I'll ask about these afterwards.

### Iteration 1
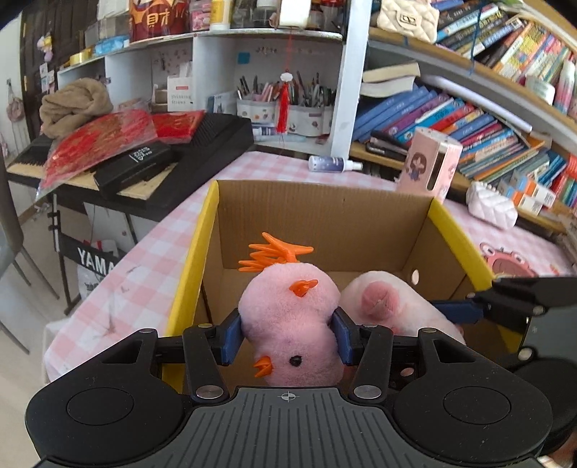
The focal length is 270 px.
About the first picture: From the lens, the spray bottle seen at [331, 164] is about 21 in away.

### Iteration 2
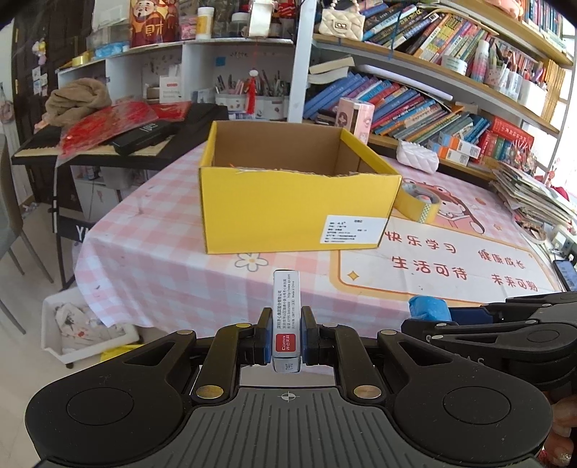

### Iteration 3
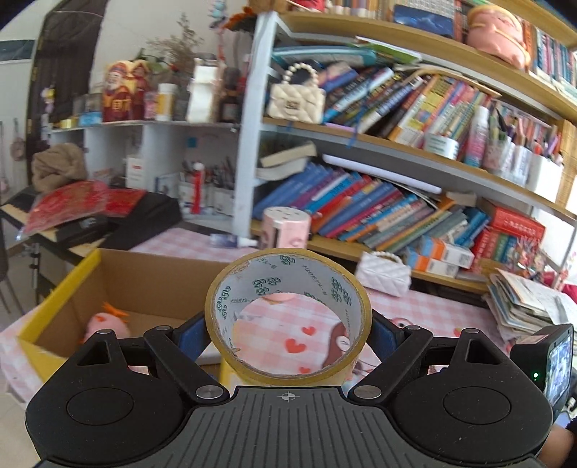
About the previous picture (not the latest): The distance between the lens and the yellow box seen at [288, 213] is 12 in.
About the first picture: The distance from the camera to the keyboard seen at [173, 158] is 19 in.
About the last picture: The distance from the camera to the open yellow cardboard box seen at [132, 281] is 15 in.
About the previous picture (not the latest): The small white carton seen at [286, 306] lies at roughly 5 in from the camera.
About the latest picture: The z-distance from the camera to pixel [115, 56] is 34 in.
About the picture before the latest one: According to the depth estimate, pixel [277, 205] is 12 in from the camera.
